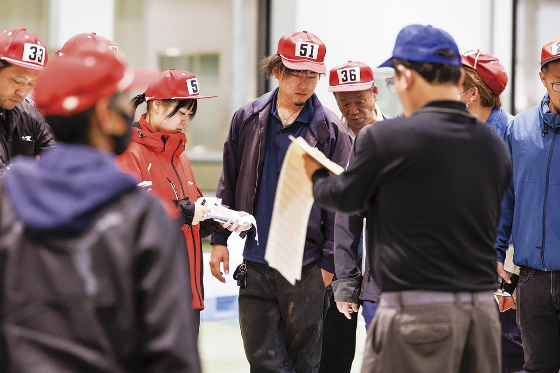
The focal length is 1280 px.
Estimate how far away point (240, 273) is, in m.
6.040
